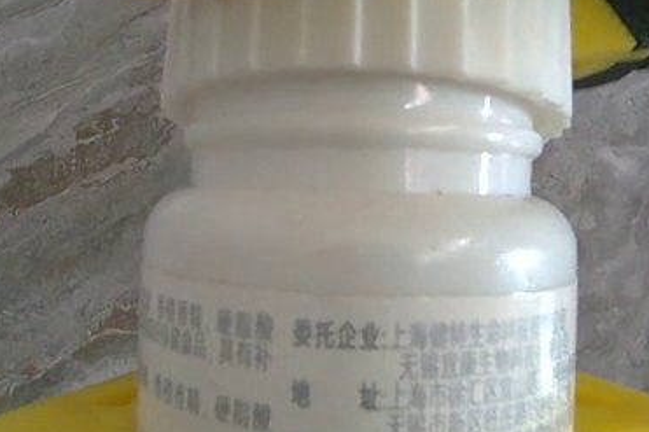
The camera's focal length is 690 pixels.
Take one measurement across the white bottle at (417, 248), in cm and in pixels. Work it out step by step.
Real span ≈ 4.0 cm
Edge pixels: (146, 248), (574, 248)
Apparent span = 574 − 146 = 428 px
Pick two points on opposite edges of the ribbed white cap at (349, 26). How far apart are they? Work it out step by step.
Real span ≈ 3.8 cm
Edge pixels: (173, 20), (569, 35)
Apparent span = √((569 − 173)² + (35 − 20)²) = 396 px
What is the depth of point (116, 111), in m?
0.37
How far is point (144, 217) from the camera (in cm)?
32.7
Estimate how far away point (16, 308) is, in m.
0.30
